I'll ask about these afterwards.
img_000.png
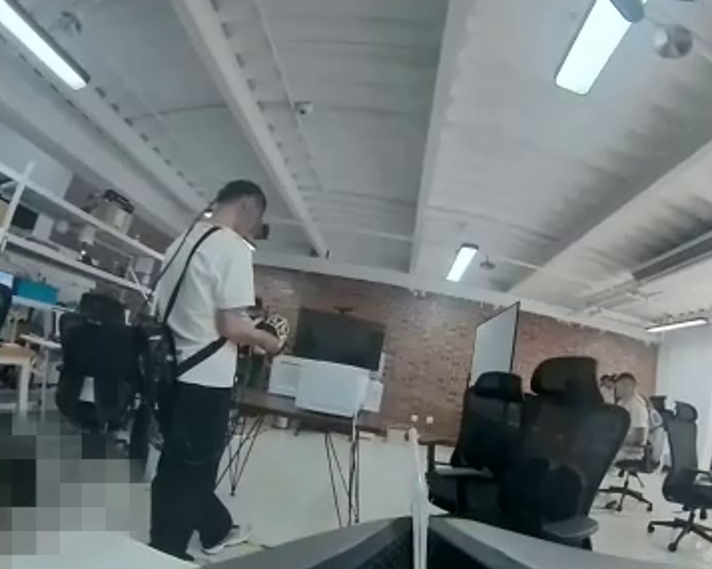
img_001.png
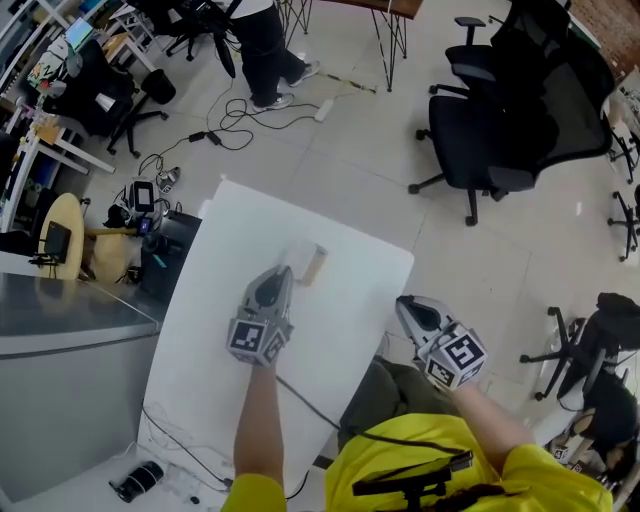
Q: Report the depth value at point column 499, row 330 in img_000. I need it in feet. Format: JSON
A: {"result_ft": 8.0}
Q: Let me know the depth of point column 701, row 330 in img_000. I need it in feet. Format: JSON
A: {"result_ft": 9.6}
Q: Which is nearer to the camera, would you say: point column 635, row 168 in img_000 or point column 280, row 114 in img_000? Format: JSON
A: {"result": "point column 635, row 168 in img_000"}
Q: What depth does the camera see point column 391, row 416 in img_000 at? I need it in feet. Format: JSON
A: {"result_ft": 13.8}
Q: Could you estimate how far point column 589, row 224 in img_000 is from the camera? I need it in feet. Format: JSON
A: {"result_ft": 8.0}
